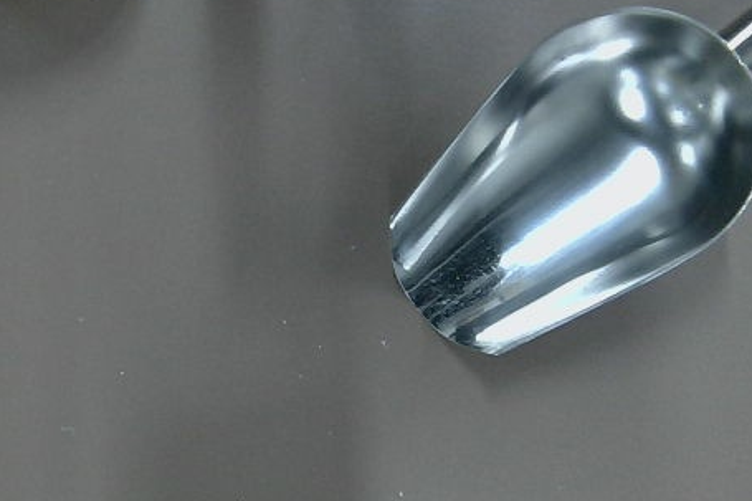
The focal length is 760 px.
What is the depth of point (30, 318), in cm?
34.2
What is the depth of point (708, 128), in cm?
28.9
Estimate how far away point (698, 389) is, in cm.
31.4
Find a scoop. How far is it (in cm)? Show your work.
Position in the image: (587, 176)
Endpoints: (591, 18), (705, 244)
Apparent size = √((705 − 591)² + (244 − 18)²) = 253 px
Physical size ≈ 9.7 cm
Distance = focal length × physical size ÷ apparent size = 760 × 9.7 ÷ 253 = 29.1 cm
